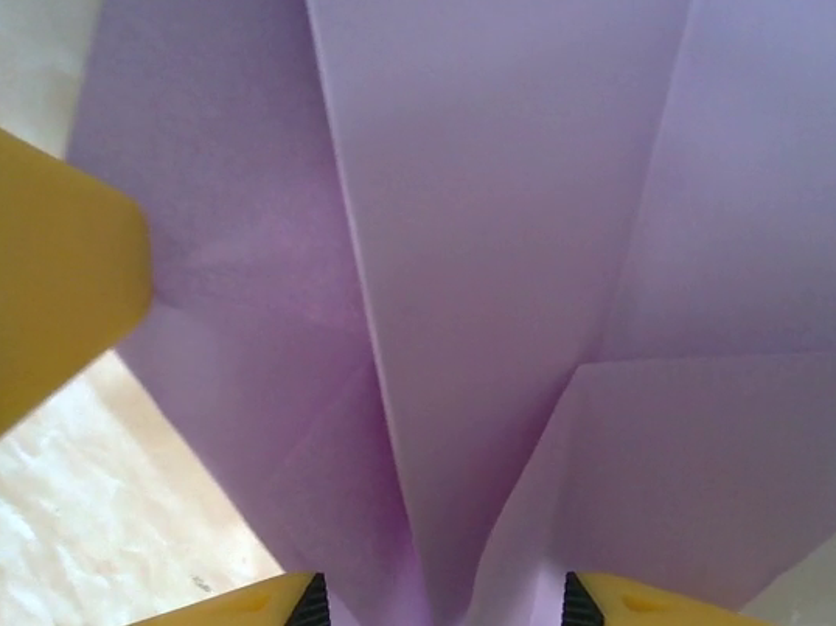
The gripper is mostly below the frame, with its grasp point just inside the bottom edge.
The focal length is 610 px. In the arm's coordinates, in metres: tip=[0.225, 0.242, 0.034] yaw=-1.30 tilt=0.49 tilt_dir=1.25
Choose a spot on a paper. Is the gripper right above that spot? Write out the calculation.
Paper: at (672, 190)
Going straight down, the gripper lands at: (505, 529)
Offset right in the picture ≈ 0.026 m
Offset up in the picture ≈ 0.063 m
Picture right, in the arm's axes = (cos(yaw), sin(yaw)) = (cos(-1.30), sin(-1.30)) = (0.267, -0.964)
Picture up, in the arm's axes = (-sin(yaw), cos(yaw)) = (0.964, 0.267)
Move = offset right · picture right + offset up · picture up = 0.026 · (0.267, -0.964) + 0.063 · (0.964, 0.267) = (0.068, -0.008) m
Target = tip + move = (0.225, 0.242) + (0.068, -0.008) = (0.293, 0.234) m
Distance to move = √(0.068² + (-0.008)²) = 0.068 m
Lined up (within 0.02 m)? 0.068 ≥ 0.02, so no
